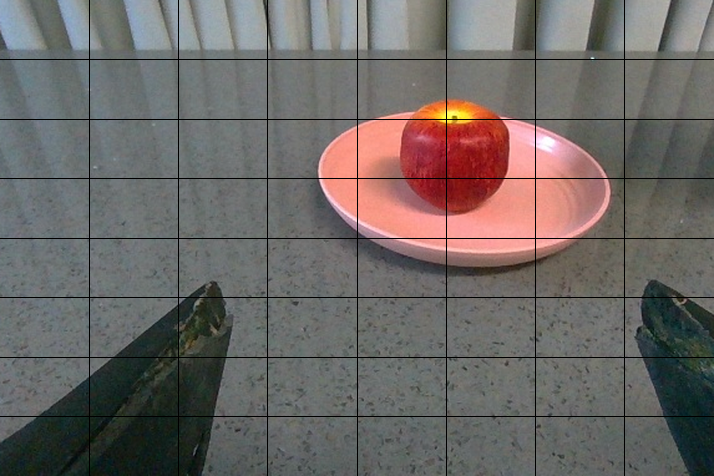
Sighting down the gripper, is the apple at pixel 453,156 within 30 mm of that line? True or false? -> False.
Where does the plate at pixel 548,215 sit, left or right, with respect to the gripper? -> Right.
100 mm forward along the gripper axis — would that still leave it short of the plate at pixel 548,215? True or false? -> True.
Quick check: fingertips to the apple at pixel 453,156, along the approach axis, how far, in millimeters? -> 189 mm.
